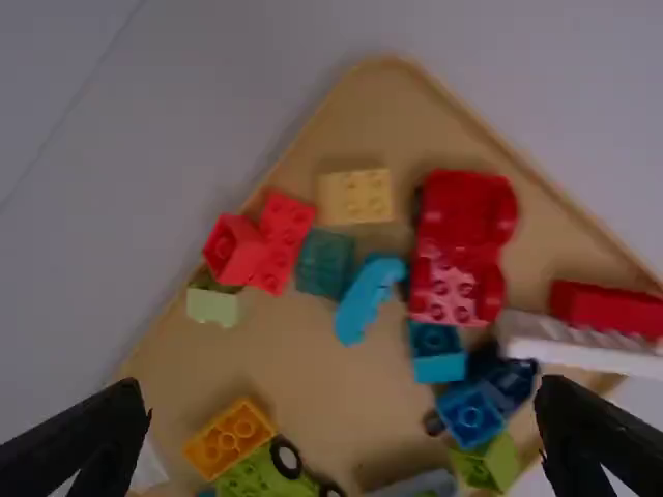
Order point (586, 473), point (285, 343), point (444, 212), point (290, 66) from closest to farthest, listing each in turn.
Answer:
1. point (586, 473)
2. point (444, 212)
3. point (290, 66)
4. point (285, 343)

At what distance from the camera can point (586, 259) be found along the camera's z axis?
0.873 ft

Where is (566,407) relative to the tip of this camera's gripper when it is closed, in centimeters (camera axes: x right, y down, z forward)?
(4.6, -0.2, -1.2)

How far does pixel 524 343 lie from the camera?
237 millimetres

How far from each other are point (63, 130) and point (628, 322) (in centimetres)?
39.3

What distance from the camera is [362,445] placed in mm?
299

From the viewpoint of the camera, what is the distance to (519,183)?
0.26 m

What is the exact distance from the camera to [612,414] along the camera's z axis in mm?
72

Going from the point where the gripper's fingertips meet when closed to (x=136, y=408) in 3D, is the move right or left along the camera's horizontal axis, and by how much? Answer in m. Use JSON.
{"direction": "left", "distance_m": 0.047}

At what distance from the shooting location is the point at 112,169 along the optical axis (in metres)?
0.29

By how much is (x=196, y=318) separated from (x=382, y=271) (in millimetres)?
123

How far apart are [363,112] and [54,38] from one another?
212 mm

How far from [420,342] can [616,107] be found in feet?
0.64

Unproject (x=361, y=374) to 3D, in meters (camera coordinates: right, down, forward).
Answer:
(0.015, 0.088, 0.291)

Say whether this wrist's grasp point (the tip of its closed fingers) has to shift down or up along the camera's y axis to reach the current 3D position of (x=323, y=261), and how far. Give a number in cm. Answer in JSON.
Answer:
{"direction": "up", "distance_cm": 2.9}

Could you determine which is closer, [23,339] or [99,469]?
[99,469]

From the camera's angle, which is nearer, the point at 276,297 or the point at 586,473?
the point at 586,473

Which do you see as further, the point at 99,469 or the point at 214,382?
the point at 214,382

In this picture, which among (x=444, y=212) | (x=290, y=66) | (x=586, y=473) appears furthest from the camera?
(x=290, y=66)

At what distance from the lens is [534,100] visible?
0.846ft

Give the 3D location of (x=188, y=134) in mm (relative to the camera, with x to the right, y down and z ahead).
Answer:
(-105, -82, 278)

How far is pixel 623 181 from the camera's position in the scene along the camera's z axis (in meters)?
0.26

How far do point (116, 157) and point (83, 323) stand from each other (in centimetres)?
12.9

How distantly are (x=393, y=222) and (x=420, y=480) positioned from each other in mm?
175

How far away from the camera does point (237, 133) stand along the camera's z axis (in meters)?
0.28

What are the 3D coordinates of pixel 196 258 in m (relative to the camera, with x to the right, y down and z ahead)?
(-0.104, 0.004, 0.291)

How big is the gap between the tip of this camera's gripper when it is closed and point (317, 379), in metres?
0.21
